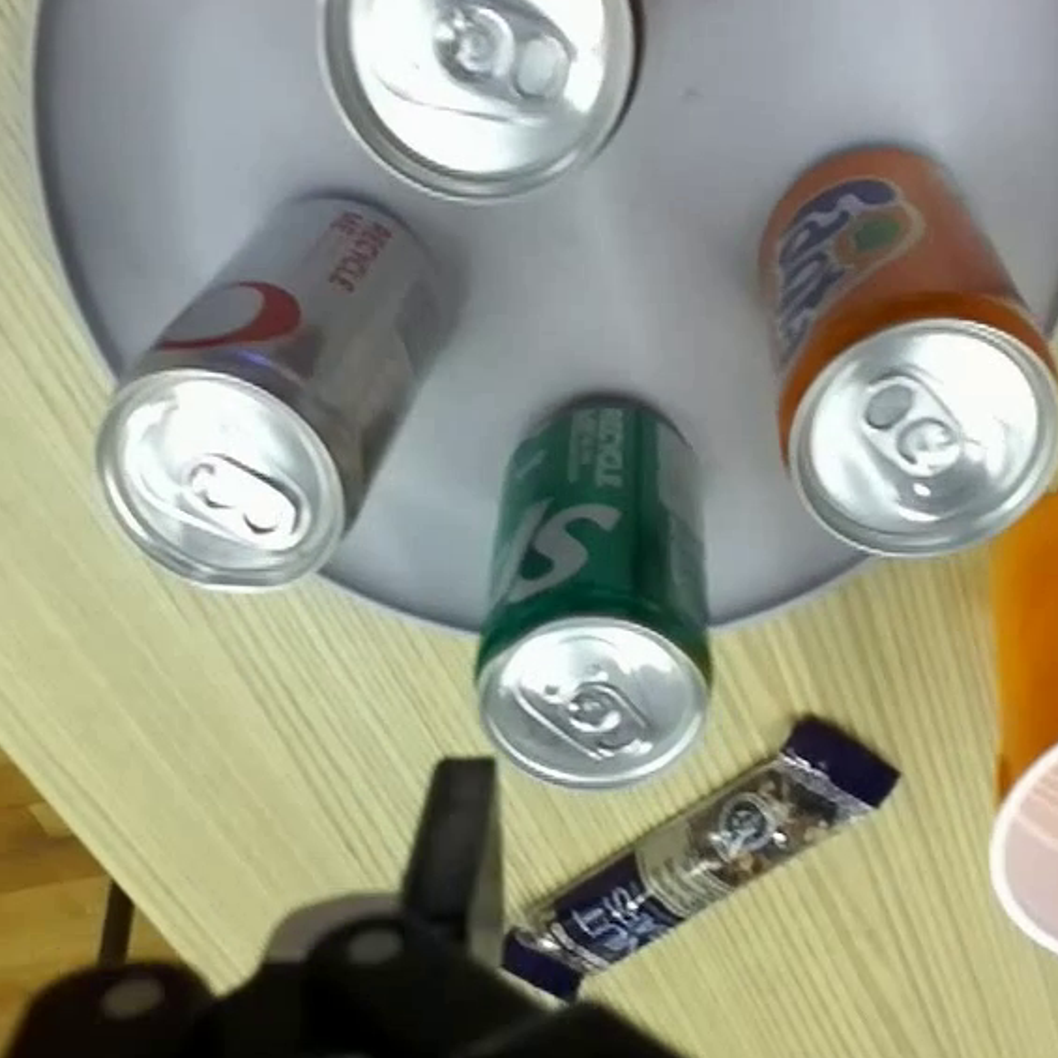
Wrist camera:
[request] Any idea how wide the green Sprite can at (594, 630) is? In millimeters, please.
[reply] Around 51 mm, I'd say.
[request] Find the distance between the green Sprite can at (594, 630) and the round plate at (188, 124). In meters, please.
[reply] Straight line: 0.169 m.
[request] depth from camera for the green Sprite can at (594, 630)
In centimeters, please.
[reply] Somewhere near 30.6 cm.
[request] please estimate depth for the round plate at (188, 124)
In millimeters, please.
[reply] The depth is 344 mm.
